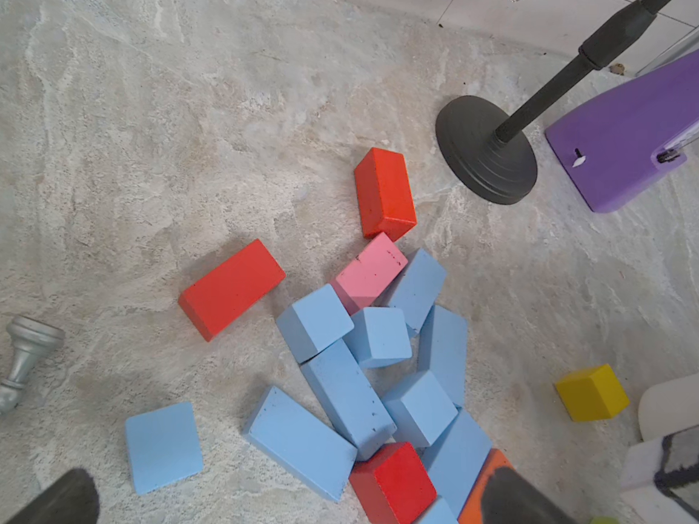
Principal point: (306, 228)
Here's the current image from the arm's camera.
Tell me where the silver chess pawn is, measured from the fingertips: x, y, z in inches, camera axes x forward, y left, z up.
[3.5, 4.8, 0.0]
